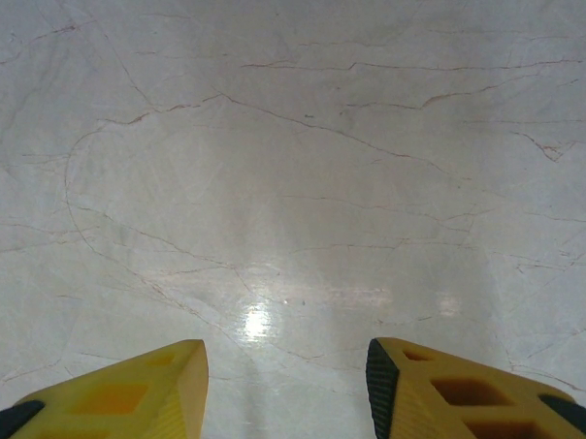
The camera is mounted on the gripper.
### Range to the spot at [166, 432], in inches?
I'd estimate 2.5 inches.

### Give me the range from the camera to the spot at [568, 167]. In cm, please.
Around 15.8 centimetres.

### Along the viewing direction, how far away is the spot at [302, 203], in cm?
Depth: 18.3 centimetres.

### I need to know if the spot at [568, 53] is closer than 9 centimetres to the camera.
no

